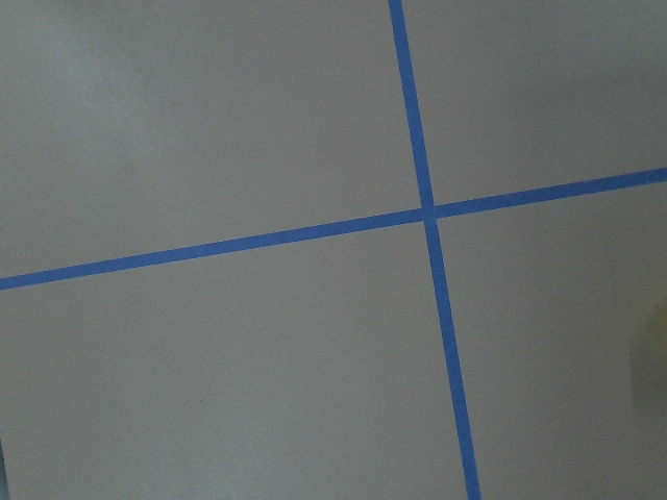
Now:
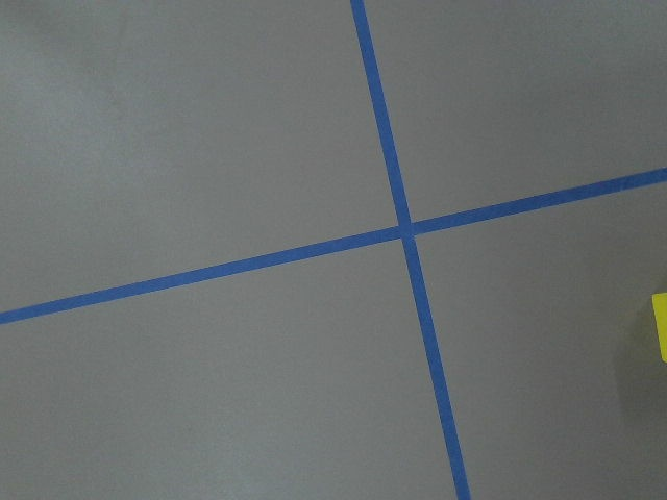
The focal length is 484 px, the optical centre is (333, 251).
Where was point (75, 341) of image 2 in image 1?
[89, 308]
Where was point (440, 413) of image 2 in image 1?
[452, 397]
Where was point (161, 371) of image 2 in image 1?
[174, 342]
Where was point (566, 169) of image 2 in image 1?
[593, 159]
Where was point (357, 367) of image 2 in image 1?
[372, 347]
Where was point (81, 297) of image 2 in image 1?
[97, 264]
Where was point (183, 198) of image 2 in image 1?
[206, 170]
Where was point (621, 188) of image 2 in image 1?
[647, 181]
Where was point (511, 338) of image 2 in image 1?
[527, 325]
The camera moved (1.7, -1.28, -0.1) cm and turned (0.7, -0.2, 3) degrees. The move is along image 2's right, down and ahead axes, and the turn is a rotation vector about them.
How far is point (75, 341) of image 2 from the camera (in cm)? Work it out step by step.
Match in image 1: (89, 308)
Lens distortion: small
With the camera's turn undone = (89, 308) rotated by (-0.7, 0.2, -3) degrees = (94, 327)
Parallax in x = 94 - 75 = 19 px
Pixels from centre = 94 - 333 = -239 px
Depth = (focal length * move right - pixels from centre * move ahead) / parallax = (484 * 1.7 - (-239) * (-0.1)) / 19 = (822.8 - 23.9) / 19 = 798.9 / 19 = 42.0 cm
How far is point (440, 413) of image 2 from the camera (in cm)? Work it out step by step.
Match in image 1: (452, 397)
Lens distortion: small
With the camera's turn undone = (452, 397) rotated by (-0.7, 0.2, -3) degrees = (462, 397)
Parallax in x = 462 - 440 = 22 px
Pixels from centre = 462 - 333 = 129 px
Depth = (focal length * move right - pixels from centre * move ahead) / parallax = (484 * 1.7 - 129 * (-0.1)) / 22 = (822.8 - (-12.9)) / 22 = 835.7 / 22 = 38.0 cm
